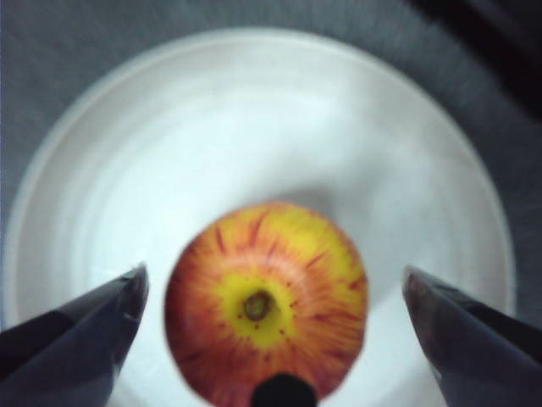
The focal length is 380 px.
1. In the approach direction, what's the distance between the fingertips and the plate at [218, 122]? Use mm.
About 55 millimeters.
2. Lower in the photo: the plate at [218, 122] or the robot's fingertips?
The robot's fingertips.
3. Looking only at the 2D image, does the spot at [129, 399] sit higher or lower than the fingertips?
Lower.
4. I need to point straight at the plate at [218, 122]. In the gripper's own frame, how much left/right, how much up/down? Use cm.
Left: 2.6 centimeters and up: 4.4 centimeters.
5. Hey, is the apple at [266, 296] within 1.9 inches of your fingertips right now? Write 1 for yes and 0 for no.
1
